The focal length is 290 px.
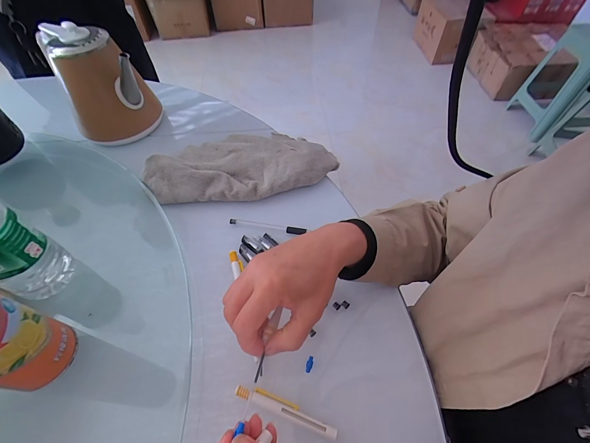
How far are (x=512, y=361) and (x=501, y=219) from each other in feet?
0.38

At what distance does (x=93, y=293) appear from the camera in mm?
413

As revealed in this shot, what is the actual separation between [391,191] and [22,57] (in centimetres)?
159.4

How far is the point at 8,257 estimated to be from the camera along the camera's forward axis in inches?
10.94

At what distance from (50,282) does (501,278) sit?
1.519ft

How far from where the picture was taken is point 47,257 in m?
0.34

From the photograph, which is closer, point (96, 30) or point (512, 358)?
point (512, 358)

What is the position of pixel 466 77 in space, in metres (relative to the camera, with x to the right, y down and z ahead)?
(1.133, -0.950, 1.944)

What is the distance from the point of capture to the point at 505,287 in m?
0.24

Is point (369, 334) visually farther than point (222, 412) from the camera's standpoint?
Yes

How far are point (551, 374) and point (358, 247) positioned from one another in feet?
0.53

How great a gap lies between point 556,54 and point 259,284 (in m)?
2.26

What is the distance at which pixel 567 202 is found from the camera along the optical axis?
0.21m

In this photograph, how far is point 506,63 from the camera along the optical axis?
73.62 inches

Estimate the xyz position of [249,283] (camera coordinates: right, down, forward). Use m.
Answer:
(-0.038, 0.052, 0.249)

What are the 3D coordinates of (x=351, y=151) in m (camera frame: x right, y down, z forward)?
(0.328, -0.403, 1.697)

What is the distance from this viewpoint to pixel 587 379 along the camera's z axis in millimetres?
194

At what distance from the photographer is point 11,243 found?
27.4 centimetres

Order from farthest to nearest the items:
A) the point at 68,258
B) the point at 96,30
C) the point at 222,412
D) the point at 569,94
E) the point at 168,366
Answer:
1. the point at 569,94
2. the point at 168,366
3. the point at 96,30
4. the point at 68,258
5. the point at 222,412

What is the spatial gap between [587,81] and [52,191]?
2118 millimetres

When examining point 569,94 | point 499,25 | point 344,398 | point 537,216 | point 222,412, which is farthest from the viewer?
point 499,25

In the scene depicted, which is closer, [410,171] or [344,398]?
[344,398]

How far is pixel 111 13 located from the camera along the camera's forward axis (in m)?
0.79
